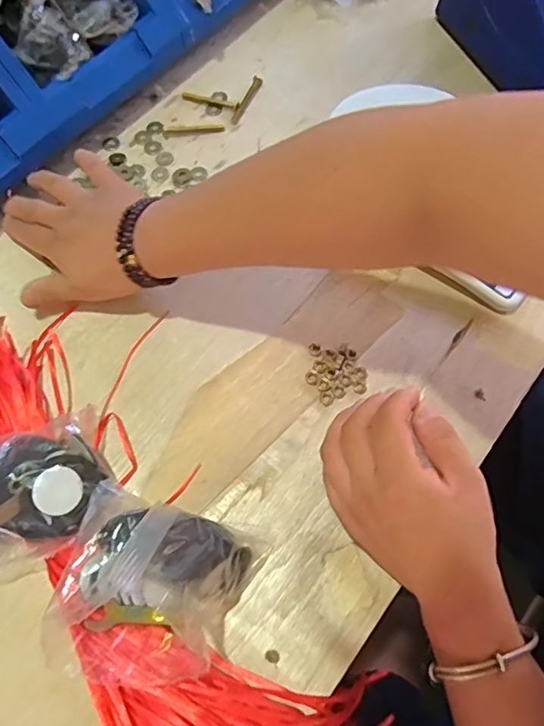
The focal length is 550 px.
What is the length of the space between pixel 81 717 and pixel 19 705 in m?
0.04

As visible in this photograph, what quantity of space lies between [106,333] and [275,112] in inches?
10.62

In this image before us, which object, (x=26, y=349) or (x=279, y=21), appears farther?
(x=279, y=21)

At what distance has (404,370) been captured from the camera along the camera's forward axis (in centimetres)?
42.1

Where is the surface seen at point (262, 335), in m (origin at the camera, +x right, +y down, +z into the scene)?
(-0.007, -0.022, 0.430)

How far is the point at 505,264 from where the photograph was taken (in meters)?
0.25

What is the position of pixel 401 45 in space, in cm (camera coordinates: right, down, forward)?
(13.5, -33.0, 57.2)

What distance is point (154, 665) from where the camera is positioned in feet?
1.04

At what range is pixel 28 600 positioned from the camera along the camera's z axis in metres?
0.36

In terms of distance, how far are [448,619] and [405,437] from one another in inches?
4.18

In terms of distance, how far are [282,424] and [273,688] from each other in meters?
0.17

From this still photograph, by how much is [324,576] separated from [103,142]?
1.387ft

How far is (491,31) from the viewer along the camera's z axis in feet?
1.67

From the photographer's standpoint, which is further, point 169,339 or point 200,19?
point 200,19

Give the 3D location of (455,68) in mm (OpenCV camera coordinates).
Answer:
(188, -301, 563)

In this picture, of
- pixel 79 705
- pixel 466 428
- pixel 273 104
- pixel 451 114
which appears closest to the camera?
pixel 451 114

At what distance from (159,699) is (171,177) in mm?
403

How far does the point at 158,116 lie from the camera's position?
524 mm

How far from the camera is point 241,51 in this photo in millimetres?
558

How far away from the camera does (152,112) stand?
1.730 ft

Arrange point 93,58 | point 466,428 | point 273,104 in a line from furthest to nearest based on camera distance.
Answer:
point 273,104
point 93,58
point 466,428

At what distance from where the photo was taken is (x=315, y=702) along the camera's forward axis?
12.88 inches

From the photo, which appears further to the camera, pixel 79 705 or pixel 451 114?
pixel 79 705
